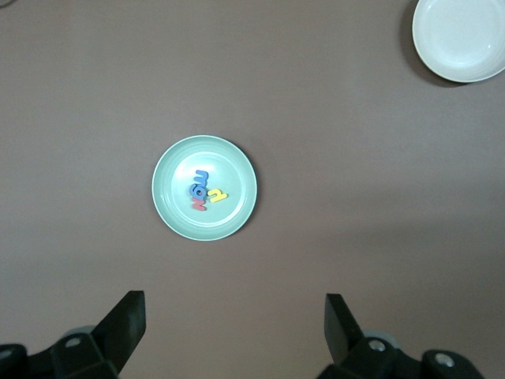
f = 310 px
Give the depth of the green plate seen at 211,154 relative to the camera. 58.8 centimeters
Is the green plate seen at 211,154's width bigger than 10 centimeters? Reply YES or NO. YES
